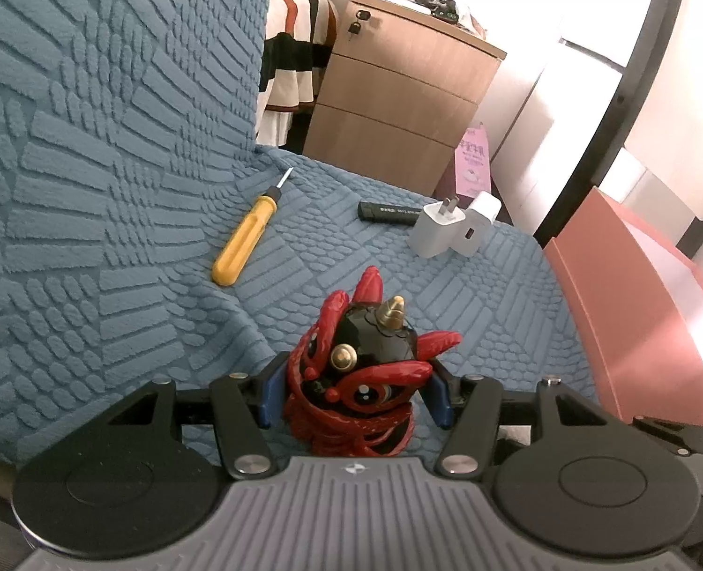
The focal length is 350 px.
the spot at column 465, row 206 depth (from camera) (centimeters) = 117.7
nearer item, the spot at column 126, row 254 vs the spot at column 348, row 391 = spot at column 348, row 391
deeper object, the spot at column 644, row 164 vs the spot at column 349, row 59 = spot at column 349, row 59
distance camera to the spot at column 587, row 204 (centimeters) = 34.3
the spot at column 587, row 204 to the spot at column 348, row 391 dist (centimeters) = 38.2
